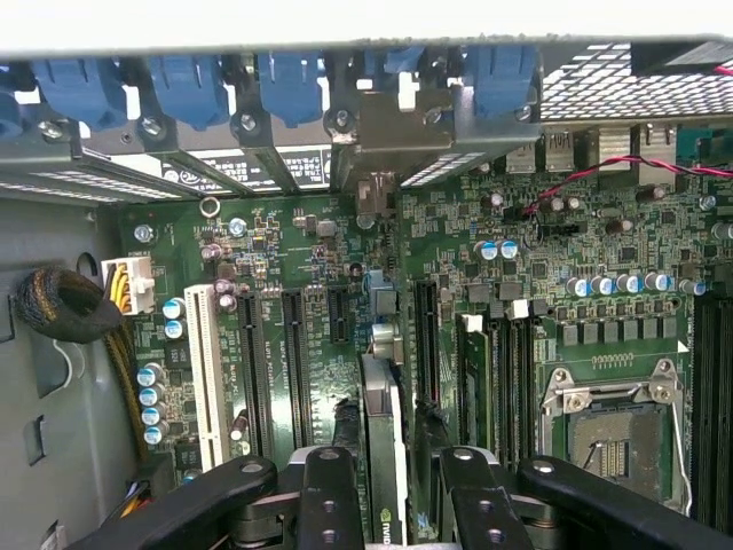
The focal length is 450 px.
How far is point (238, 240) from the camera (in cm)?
20.5
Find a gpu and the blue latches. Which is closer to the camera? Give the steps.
Gpu: pixel (385, 419), depth ≈ 14.7 cm
Blue latches: pixel (288, 86), depth ≈ 8.6 cm
Compare the depths: 8.6 < 14.7
Closer to the camera: blue latches
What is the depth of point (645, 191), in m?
0.212
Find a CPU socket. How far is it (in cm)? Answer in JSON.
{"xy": [614, 431], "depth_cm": 22.7}
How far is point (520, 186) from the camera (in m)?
0.210
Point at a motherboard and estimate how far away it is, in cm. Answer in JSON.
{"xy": [299, 241], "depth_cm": 20.8}
